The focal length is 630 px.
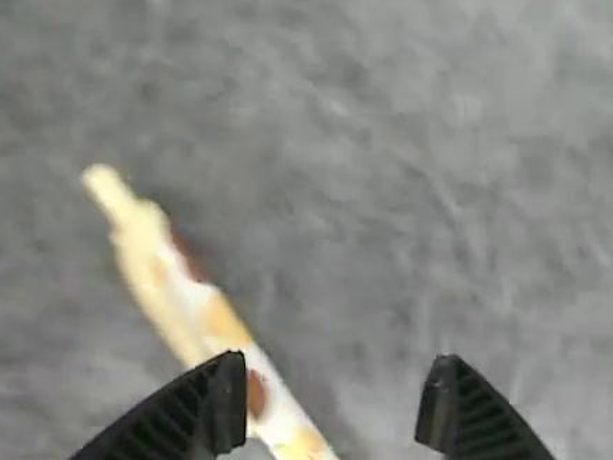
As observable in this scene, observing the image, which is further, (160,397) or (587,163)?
(587,163)

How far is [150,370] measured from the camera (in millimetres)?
136

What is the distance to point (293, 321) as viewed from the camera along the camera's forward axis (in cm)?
13.5

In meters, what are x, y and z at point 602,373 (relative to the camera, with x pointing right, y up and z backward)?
(0.066, -0.032, -0.141)

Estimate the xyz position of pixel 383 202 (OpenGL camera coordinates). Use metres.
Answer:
(0.016, 0.006, -0.130)

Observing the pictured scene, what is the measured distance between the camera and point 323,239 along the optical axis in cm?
13.1

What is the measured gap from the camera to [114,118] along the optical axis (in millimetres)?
124

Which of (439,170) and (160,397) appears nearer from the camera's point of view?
(160,397)

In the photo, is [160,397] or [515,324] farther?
[515,324]

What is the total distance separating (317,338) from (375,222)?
0.028 meters

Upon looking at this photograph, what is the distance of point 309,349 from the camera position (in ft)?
0.448

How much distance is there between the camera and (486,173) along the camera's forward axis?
0.424 feet

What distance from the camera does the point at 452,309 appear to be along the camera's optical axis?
5.34 inches

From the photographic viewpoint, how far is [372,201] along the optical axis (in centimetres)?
13.0

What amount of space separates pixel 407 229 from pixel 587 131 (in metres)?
0.040

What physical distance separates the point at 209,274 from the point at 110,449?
46mm

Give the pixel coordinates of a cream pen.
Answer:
(194, 303)

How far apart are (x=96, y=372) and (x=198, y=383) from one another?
33mm
